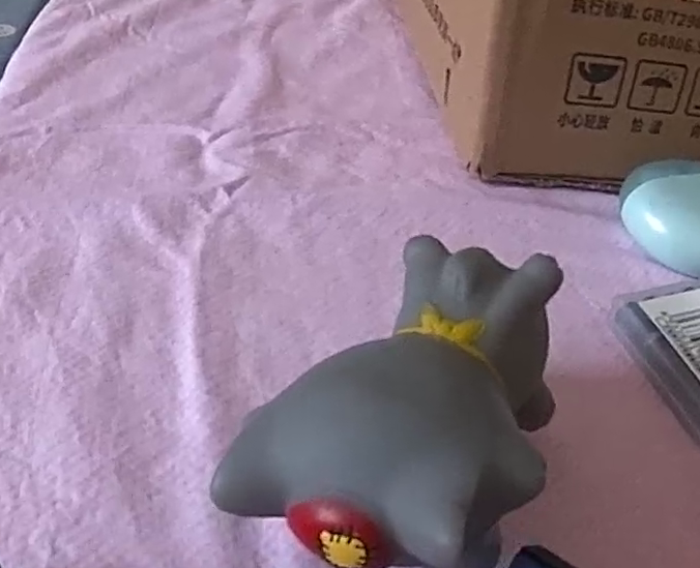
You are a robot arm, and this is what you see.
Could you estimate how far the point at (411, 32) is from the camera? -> 33.6 centimetres
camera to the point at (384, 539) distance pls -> 11.8 centimetres
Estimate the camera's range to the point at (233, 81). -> 31.2 centimetres
